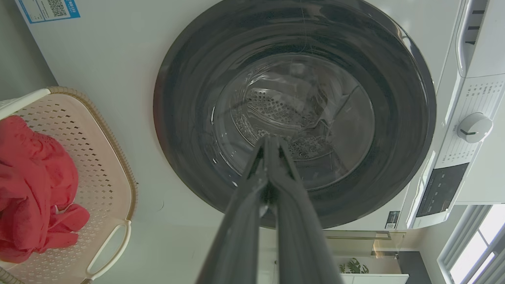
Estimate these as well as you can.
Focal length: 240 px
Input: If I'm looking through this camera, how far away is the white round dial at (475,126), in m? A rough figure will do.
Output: Roughly 0.43 meters.
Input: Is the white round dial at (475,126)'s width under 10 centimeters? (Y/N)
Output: Y.
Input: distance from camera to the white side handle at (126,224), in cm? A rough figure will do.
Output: It's about 48 centimeters away.
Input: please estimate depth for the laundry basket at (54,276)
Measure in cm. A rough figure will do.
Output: Estimated at 40 centimeters.
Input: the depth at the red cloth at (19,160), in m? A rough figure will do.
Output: Depth: 0.36 meters.
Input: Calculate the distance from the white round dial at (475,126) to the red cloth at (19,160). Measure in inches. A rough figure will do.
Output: Somewhere around 31 inches.
